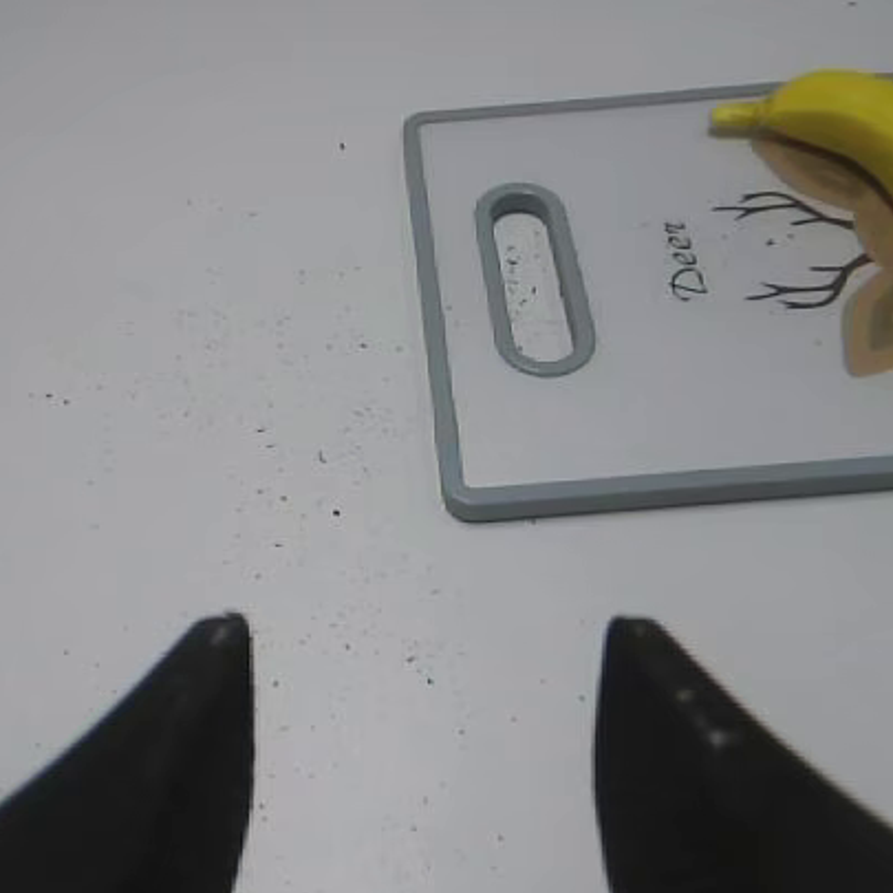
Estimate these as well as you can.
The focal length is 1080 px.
The arm's lateral step to align the jaws with the board near (752, 424) is 0.12 metres to the right.
Projected onto the approach axis, the distance from the fingertips to the board near (752, 424) comes to 0.27 metres.
